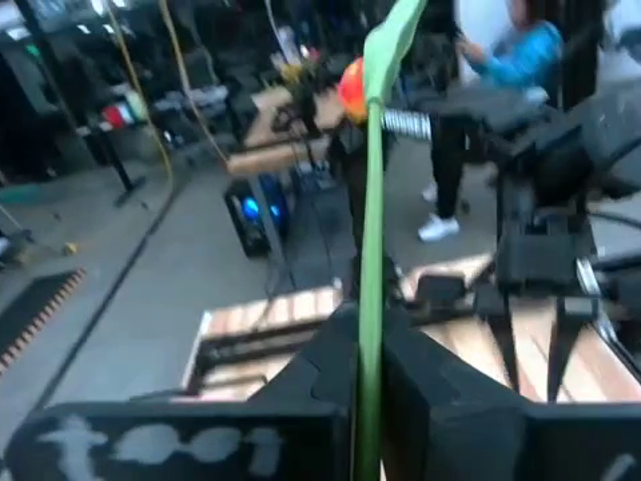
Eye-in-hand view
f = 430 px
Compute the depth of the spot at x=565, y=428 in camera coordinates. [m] 0.03 metres.
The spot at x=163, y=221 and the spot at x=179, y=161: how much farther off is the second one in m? 1.25 metres.
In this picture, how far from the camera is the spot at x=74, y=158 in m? 5.25 metres.
